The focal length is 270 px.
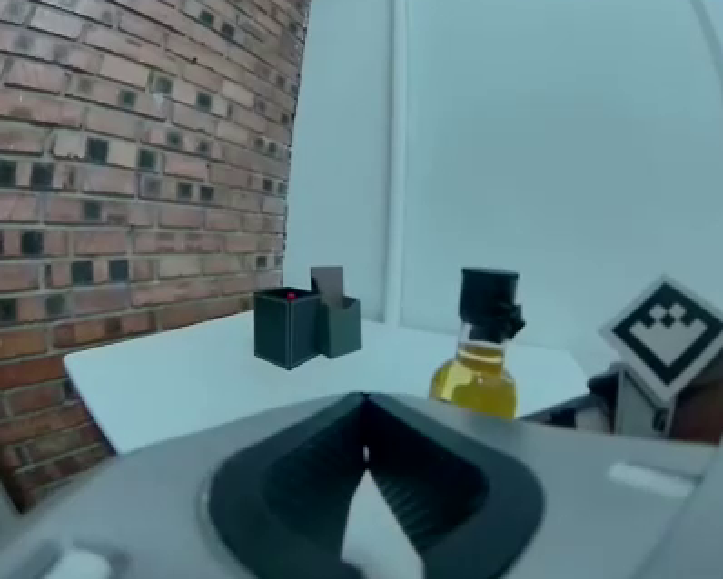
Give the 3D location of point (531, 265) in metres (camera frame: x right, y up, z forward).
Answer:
(0.385, 0.047, 0.565)

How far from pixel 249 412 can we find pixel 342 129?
740 millimetres

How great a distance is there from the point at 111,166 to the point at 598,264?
1035mm

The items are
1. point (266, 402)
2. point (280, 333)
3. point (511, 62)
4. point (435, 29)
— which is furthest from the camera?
point (435, 29)

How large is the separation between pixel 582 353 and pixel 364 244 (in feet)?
1.976

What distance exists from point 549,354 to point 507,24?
822 mm

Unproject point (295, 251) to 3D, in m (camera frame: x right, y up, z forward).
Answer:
(-0.209, 0.119, 0.839)

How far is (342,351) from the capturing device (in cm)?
49.4

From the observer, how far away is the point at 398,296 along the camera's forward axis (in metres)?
0.690

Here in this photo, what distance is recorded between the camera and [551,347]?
564 mm

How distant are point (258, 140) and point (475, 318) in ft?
2.582

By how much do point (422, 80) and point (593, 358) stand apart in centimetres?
81.1

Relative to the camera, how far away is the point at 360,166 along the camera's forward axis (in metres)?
0.700

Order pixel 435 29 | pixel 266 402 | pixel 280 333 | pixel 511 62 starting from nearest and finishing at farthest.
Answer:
pixel 266 402
pixel 280 333
pixel 511 62
pixel 435 29

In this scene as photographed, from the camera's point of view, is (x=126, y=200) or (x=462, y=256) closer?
(x=126, y=200)

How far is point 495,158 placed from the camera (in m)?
0.559

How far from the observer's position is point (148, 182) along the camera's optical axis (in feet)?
1.504

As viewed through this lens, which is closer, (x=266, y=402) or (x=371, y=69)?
(x=266, y=402)

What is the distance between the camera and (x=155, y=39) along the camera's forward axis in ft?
1.164

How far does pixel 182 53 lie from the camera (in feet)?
1.379

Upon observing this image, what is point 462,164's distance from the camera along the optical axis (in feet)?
1.946

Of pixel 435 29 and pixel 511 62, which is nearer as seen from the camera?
pixel 511 62

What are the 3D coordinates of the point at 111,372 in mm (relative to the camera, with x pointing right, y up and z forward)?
(-368, -135, 317)
